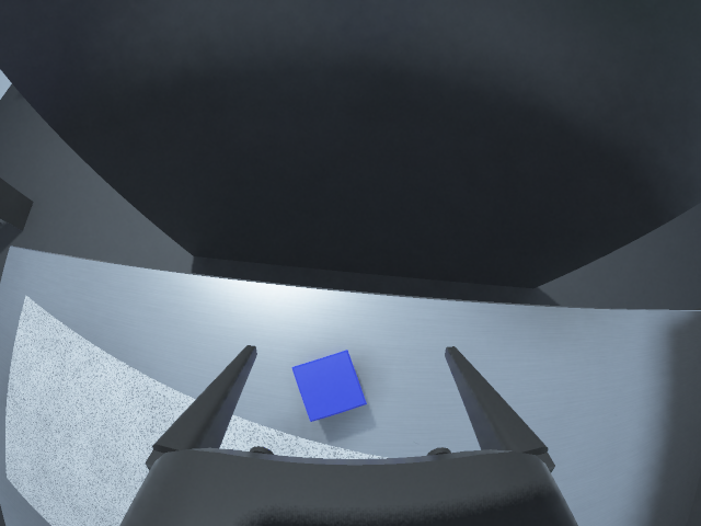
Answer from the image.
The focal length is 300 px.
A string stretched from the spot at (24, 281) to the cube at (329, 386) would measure 46.9 cm.
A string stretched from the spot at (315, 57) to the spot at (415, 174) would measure 25.7 cm.
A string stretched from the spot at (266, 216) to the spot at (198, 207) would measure 16.9 cm.
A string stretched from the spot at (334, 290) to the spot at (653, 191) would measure 61.8 cm.
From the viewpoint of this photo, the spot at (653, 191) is 36.3 cm away.
